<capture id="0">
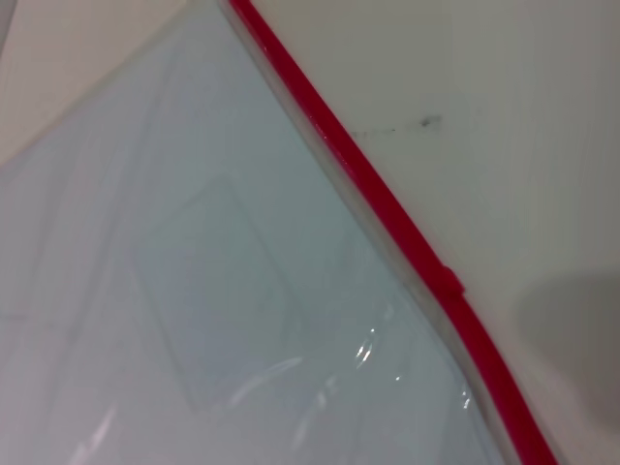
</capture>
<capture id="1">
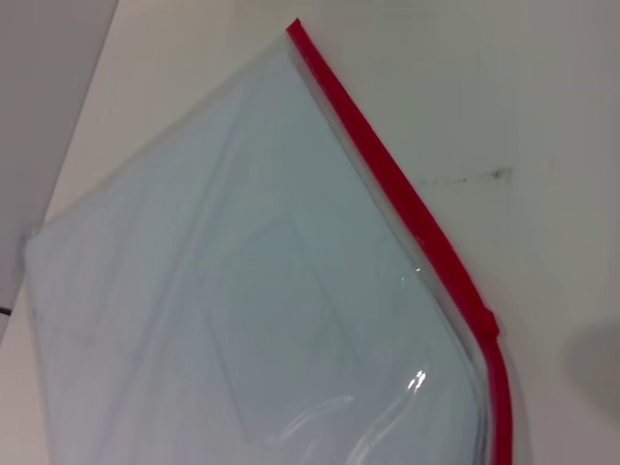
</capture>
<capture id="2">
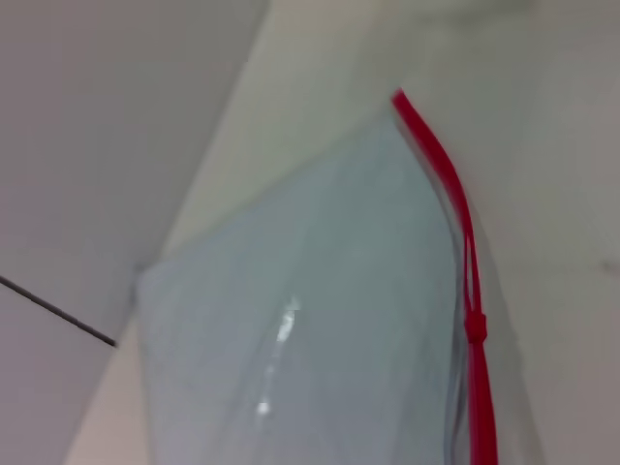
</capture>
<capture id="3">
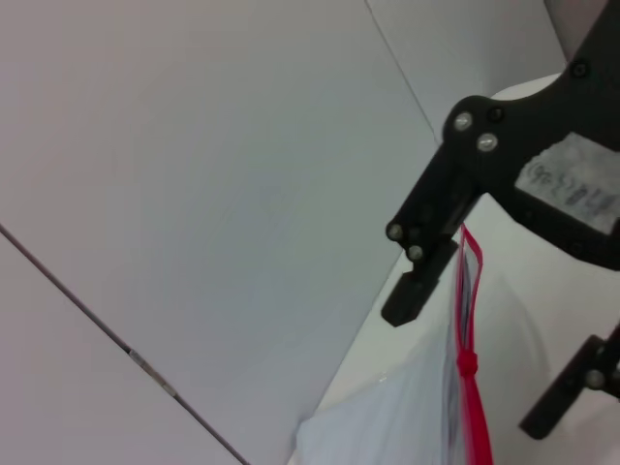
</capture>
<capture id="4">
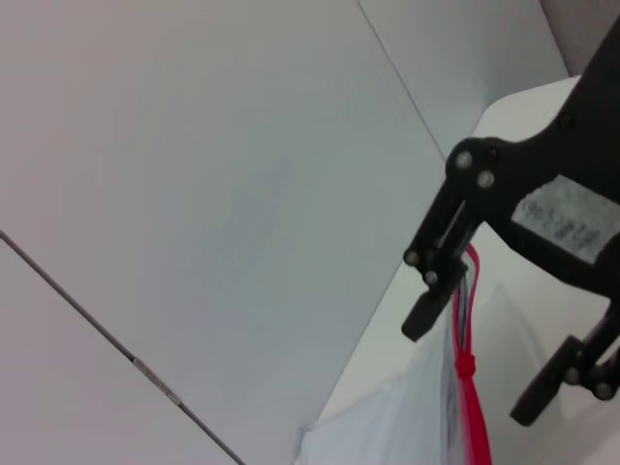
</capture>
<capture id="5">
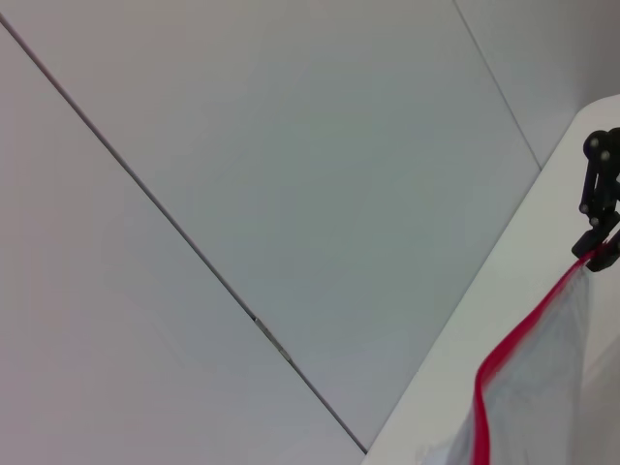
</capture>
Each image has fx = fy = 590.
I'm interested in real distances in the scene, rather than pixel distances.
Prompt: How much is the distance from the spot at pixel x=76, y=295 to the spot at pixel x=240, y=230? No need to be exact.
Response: Close to 0.12 m.

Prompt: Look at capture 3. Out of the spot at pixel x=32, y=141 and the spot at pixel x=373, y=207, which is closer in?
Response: The spot at pixel x=32, y=141.

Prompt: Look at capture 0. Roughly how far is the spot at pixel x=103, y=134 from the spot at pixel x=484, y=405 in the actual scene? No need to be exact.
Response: 0.24 m or so.

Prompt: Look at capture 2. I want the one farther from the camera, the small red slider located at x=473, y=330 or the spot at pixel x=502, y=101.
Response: the spot at pixel x=502, y=101

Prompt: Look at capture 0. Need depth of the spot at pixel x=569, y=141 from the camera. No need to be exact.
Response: It's 0.21 m away.

